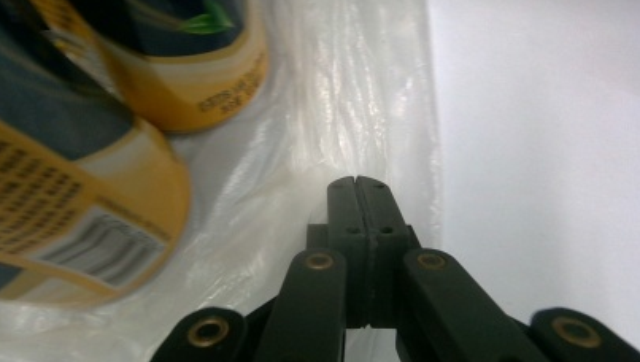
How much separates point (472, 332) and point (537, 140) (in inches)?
4.14

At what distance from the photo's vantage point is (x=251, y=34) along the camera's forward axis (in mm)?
114

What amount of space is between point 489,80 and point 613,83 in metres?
0.050

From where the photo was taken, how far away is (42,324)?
0.087 meters

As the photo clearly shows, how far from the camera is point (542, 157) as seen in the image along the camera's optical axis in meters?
0.127

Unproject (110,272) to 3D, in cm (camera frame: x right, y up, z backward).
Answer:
(-5.5, -2.4, -9.0)

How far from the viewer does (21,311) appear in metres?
0.087

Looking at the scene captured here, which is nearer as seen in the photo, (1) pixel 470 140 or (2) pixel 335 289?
(2) pixel 335 289

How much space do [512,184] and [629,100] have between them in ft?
0.213

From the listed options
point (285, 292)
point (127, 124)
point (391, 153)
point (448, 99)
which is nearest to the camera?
point (285, 292)

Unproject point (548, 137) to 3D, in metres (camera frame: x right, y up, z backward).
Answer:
(0.087, 0.017, -0.130)

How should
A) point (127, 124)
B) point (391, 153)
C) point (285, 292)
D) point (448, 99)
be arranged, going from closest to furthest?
point (285, 292) < point (127, 124) < point (391, 153) < point (448, 99)

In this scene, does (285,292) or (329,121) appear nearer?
(285,292)

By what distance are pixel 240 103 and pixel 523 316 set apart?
11.7 centimetres

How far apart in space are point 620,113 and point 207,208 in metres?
0.158

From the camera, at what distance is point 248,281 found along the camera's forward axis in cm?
9.2

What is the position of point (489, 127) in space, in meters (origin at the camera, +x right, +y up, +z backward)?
(0.066, 0.021, -0.132)

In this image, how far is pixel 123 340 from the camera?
0.085 metres

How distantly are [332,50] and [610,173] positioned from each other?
0.115 m

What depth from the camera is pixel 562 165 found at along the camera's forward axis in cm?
12.6

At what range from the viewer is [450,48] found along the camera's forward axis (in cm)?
14.7

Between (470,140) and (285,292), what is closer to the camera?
(285,292)

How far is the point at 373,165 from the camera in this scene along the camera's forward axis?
4.34 inches
